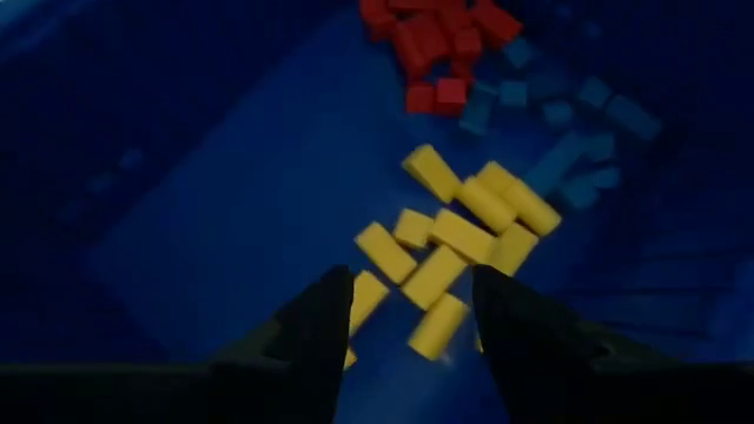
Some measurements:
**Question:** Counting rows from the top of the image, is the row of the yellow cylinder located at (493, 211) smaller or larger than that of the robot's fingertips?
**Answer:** smaller

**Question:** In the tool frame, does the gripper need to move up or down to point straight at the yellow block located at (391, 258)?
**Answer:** down

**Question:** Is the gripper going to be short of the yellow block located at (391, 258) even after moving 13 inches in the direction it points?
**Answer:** no

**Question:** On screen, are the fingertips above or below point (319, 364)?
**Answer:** above

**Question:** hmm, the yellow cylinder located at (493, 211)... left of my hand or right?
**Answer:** right

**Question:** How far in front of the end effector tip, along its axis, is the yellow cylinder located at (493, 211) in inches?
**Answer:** ~10.5 inches

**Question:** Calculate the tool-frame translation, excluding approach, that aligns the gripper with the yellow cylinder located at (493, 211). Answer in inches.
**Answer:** 4.1 inches right, 2.9 inches down

